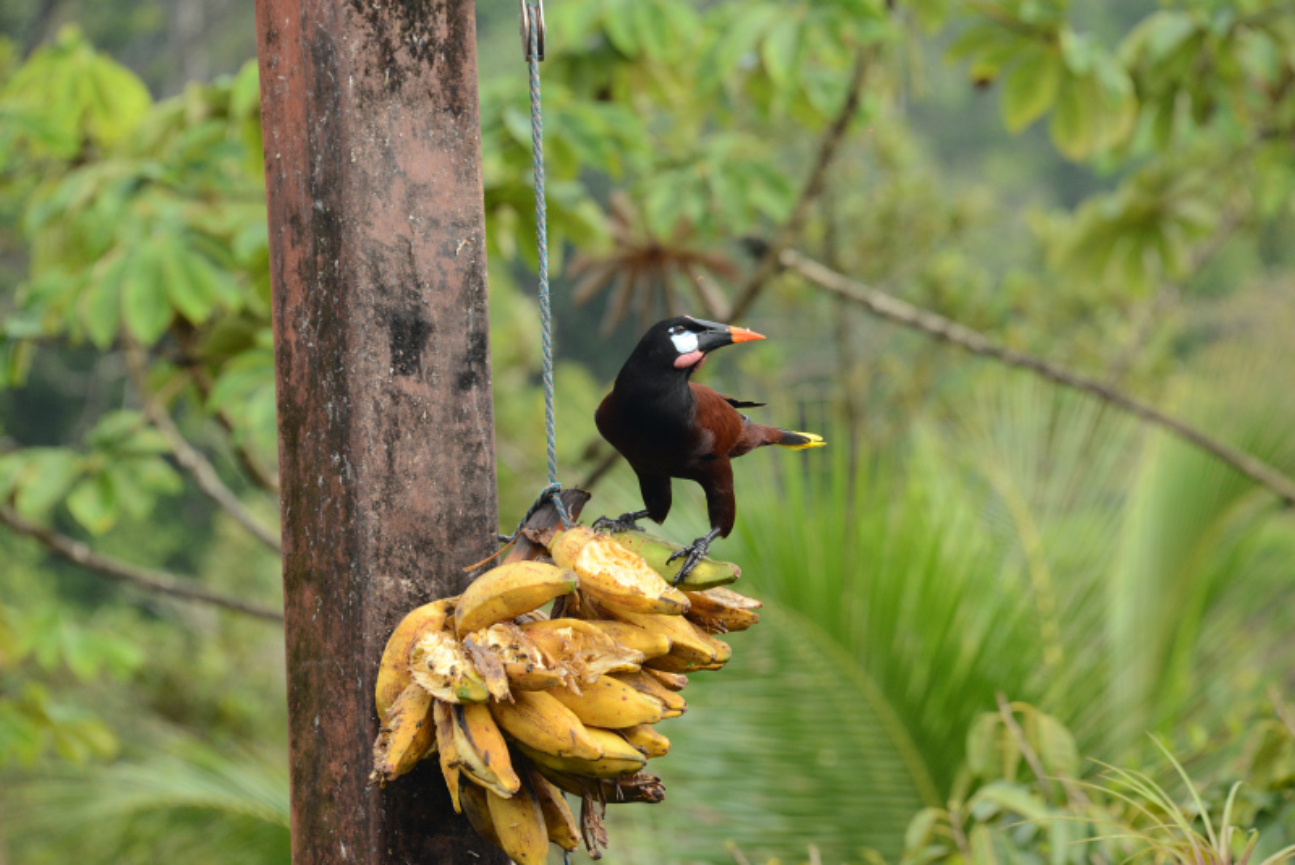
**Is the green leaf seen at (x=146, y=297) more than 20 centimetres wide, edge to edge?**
no

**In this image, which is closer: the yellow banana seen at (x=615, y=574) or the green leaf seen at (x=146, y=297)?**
yellow banana

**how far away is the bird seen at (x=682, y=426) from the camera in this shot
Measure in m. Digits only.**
1.496

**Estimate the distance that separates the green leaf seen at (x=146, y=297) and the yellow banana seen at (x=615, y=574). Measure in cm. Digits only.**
137.4

